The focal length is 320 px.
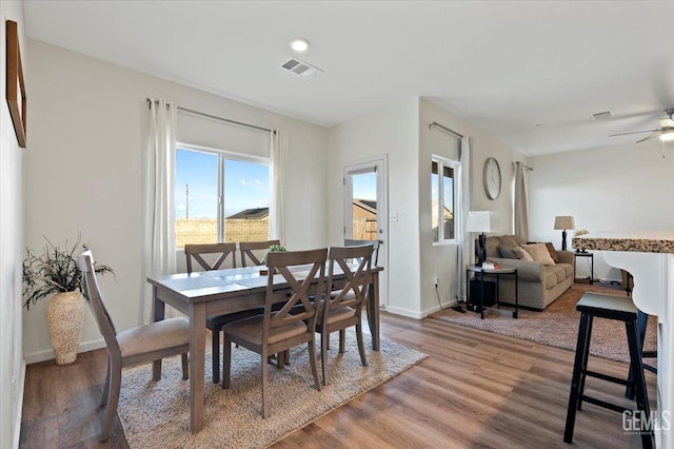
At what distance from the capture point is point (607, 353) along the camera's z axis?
9.18 feet

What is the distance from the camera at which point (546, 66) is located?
10.6 feet

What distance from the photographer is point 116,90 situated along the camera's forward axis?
310cm

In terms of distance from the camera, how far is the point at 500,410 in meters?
1.98

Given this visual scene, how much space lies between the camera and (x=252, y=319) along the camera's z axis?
220 centimetres

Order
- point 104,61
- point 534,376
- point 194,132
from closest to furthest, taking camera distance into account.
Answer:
1. point 534,376
2. point 104,61
3. point 194,132

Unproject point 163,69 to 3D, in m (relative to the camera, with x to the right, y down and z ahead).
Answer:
(-1.73, -1.55, 3.22)

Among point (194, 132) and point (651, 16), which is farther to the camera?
point (194, 132)

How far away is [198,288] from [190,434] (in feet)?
2.59

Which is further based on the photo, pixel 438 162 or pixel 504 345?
pixel 438 162

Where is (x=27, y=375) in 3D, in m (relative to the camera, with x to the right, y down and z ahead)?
(-2.30, 1.13, 2.41)

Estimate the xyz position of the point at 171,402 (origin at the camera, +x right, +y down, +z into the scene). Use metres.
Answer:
(-1.06, 1.13, 2.06)

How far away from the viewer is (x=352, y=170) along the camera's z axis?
4.76 m

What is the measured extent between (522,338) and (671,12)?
2903 millimetres

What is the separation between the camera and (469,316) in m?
4.00

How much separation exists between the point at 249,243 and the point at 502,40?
9.87 feet

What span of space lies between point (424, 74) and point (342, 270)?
2.31 metres

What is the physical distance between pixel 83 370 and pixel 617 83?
585 cm

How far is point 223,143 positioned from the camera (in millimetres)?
3902

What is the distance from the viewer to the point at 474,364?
264cm

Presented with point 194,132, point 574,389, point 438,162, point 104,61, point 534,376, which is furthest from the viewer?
point 438,162

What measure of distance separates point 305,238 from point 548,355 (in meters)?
3.20

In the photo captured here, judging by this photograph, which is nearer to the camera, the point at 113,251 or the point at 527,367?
the point at 527,367
